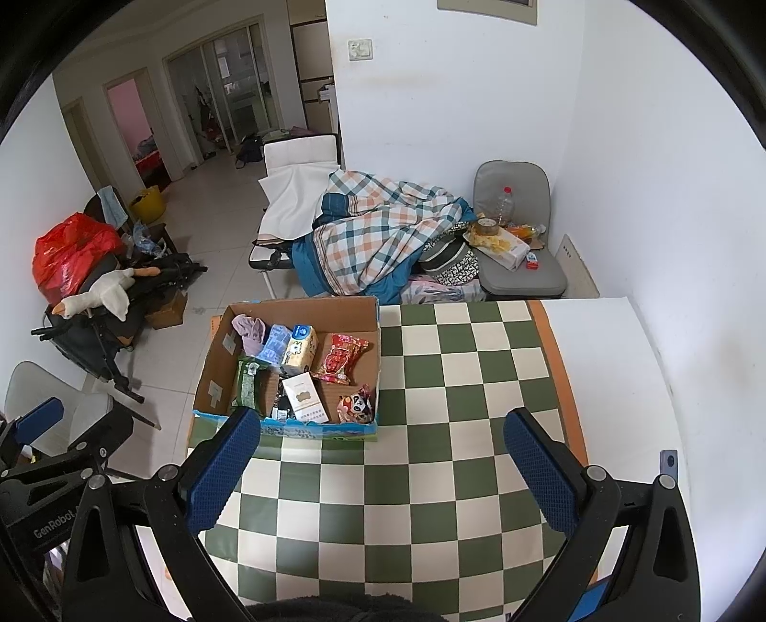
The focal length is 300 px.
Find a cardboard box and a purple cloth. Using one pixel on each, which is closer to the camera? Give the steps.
Cardboard box: at (369, 330), depth ≈ 64.9 cm
Purple cloth: at (247, 330), depth ≈ 58.5 cm
Comparison: 58.5 < 64.9
Closer: purple cloth
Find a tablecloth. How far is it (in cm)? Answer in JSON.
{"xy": [432, 503], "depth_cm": 44.2}
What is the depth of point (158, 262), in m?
1.606
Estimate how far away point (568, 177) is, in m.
0.988
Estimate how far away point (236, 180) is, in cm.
288.5
